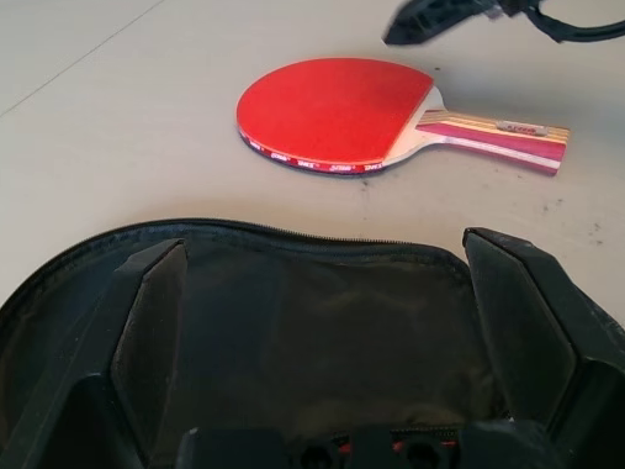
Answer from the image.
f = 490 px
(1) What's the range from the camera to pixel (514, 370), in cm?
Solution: 9.6
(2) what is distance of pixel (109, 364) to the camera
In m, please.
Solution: 0.077
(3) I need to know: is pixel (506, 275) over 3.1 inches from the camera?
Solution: Yes.
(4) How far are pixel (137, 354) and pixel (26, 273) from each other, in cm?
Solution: 24.5
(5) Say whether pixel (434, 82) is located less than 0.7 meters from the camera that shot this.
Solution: Yes.
